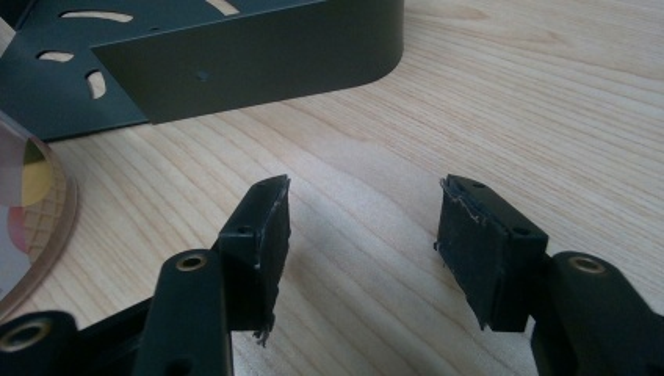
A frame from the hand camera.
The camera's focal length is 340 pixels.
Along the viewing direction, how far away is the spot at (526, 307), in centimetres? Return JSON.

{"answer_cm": 6.8}

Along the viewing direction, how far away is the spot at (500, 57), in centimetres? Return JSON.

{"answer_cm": 14.9}

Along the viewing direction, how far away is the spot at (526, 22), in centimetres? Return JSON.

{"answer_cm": 15.8}

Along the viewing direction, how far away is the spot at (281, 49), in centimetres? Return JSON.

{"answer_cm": 13.1}

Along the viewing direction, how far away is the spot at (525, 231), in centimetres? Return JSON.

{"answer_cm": 6.5}

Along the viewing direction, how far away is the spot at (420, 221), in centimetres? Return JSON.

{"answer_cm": 11.3}

